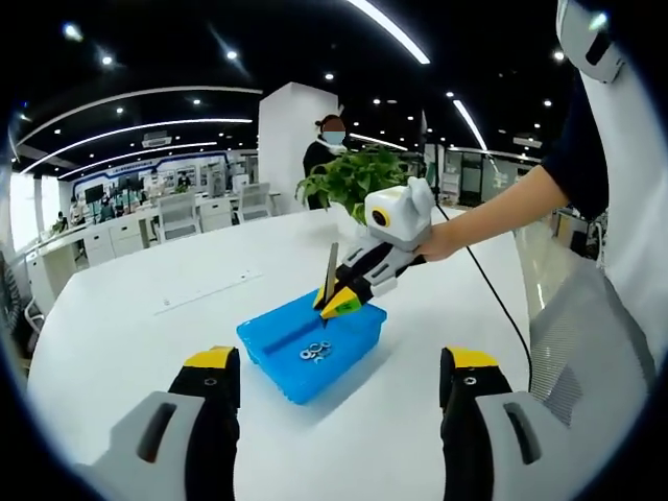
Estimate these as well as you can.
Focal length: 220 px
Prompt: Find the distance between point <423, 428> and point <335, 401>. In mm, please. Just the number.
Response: 102

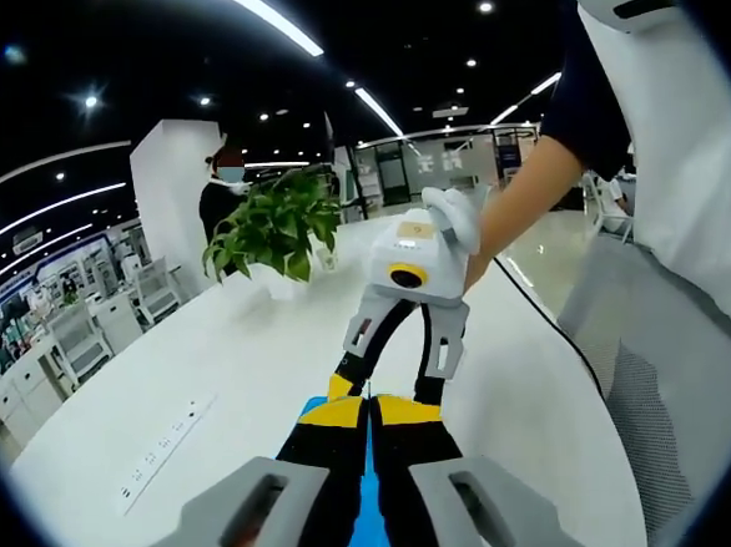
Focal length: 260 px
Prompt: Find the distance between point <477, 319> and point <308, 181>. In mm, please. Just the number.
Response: 549

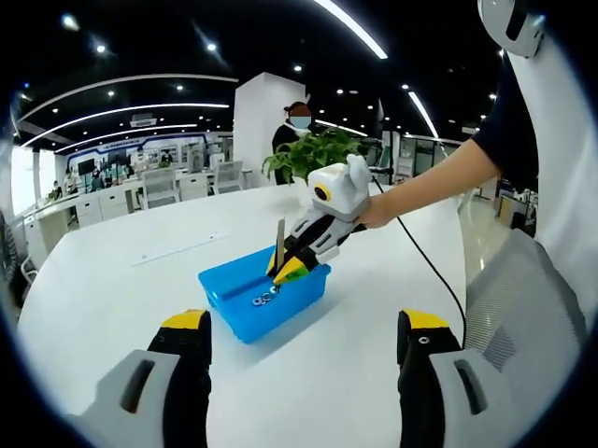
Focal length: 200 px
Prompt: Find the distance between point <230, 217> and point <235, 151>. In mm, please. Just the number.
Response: 3382

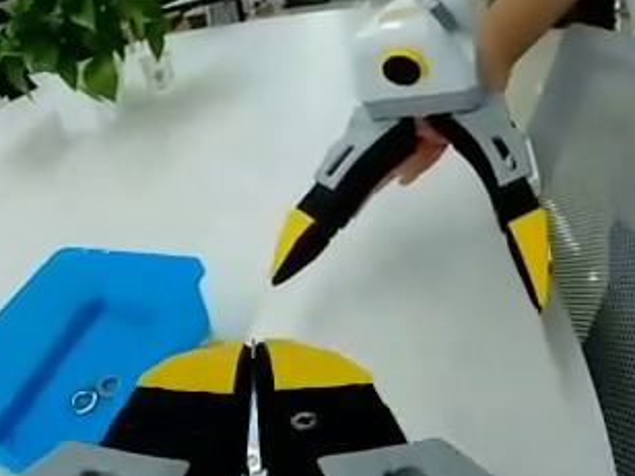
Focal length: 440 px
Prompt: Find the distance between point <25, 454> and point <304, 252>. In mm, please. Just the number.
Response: 216

